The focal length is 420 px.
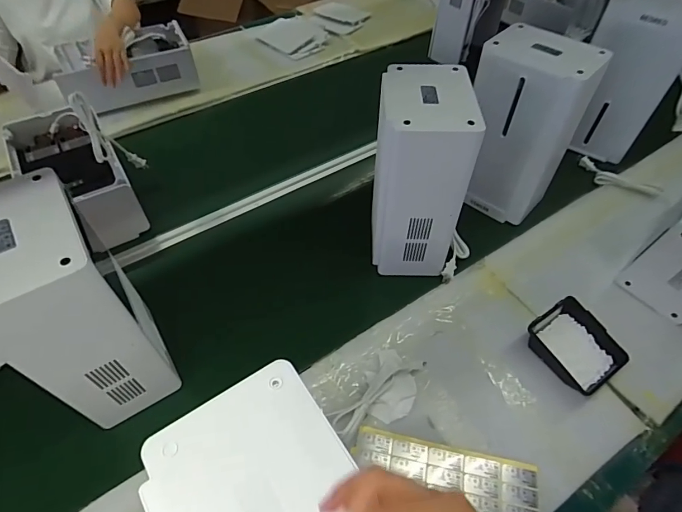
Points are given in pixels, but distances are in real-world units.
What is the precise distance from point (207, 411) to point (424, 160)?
46.8cm

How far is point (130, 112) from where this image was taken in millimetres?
1158

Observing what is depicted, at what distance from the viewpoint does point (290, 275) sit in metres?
0.975

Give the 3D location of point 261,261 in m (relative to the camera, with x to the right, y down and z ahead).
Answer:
(-0.184, 0.014, 0.981)

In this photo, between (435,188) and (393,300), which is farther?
(393,300)

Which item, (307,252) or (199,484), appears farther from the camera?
(307,252)

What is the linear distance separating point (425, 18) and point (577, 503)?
1586mm

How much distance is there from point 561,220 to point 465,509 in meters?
0.946

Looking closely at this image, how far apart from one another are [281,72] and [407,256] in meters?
0.830

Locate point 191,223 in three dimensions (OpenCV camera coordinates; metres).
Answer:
(-0.349, -0.075, 0.985)

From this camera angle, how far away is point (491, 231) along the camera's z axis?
3.301 ft

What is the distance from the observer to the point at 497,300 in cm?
79.0

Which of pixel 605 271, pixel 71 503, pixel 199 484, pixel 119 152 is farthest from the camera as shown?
pixel 119 152

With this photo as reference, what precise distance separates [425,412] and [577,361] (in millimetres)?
293

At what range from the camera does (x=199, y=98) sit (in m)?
1.234

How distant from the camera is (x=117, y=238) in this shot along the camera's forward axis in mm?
873

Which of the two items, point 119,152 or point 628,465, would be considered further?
point 119,152

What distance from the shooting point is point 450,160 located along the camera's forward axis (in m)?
0.637

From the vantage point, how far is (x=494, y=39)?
2.571 feet

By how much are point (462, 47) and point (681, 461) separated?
4.045 feet

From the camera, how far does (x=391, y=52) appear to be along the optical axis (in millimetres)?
1405

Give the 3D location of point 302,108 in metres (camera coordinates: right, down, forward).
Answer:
(-0.112, -0.425, 1.213)

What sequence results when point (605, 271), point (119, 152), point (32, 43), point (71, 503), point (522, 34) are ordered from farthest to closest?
point (32, 43) → point (119, 152) → point (605, 271) → point (522, 34) → point (71, 503)
